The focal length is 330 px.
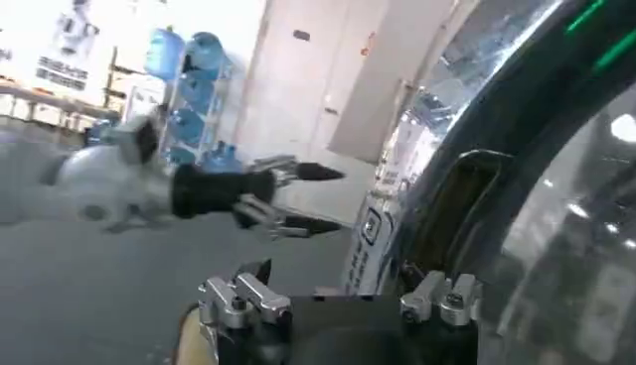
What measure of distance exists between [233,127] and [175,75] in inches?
24.83

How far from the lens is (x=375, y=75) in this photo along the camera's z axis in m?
1.356

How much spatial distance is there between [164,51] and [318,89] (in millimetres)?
1318

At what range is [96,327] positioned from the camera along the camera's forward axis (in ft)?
2.798

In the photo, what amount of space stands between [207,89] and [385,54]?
5.995 ft

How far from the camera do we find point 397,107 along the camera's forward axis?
1417 millimetres

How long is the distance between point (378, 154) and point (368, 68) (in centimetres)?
36.6

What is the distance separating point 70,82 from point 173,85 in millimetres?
725

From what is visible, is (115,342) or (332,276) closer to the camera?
(115,342)

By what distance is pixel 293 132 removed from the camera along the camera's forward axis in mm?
3060

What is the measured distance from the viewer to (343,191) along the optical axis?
3230 millimetres

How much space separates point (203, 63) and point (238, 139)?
700 mm

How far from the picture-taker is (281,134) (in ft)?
10.004

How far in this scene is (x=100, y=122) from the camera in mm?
2712

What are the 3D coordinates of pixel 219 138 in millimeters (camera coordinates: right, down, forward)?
(-926, -446, 2964)

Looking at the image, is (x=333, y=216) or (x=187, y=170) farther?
(x=333, y=216)

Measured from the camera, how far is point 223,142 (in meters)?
2.974

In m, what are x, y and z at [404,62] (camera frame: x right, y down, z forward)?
(0.360, -0.528, 1.374)

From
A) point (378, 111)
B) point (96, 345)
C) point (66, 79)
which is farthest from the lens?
point (66, 79)

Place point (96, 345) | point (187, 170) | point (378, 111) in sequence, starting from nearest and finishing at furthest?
point (187, 170), point (96, 345), point (378, 111)

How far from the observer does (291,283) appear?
5.023 feet

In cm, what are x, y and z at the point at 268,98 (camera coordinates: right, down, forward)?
(-47.3, -81.2, 297.7)

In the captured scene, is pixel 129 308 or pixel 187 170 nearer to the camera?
pixel 187 170
